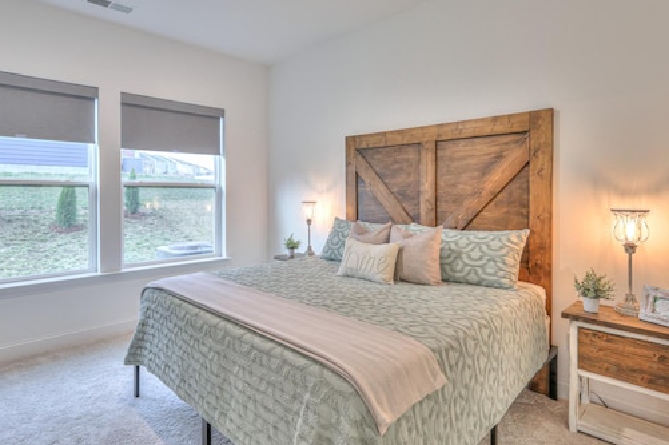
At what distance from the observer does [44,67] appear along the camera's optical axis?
9.46ft

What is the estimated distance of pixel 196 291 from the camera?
2.15 m

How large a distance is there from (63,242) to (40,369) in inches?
40.8

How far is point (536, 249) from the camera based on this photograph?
265 centimetres

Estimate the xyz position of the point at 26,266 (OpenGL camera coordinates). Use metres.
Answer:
(-2.56, -0.36, -3.02)

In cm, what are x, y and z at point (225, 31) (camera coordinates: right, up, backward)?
(-104, 180, -344)

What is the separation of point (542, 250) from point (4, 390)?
3654 millimetres

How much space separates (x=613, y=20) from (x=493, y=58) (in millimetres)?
685

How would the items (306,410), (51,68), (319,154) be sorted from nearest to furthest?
(306,410), (51,68), (319,154)

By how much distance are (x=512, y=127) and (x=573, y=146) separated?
0.38 metres

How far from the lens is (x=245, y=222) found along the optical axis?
4429 millimetres

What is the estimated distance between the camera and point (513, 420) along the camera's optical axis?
2.36 meters

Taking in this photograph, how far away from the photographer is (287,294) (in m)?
2.20

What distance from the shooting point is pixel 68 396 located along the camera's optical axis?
7.93 feet

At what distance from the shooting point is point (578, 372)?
7.29ft

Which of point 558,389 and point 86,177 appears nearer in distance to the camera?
point 558,389

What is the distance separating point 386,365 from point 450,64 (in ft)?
8.14

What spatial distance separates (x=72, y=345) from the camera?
10.4 feet

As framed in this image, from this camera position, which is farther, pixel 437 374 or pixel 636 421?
pixel 636 421

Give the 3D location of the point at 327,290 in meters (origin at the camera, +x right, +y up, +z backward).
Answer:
(-0.05, -0.40, -2.33)

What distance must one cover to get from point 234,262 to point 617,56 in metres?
3.74

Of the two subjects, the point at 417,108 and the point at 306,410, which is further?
the point at 417,108

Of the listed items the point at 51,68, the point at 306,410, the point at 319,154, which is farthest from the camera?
the point at 319,154
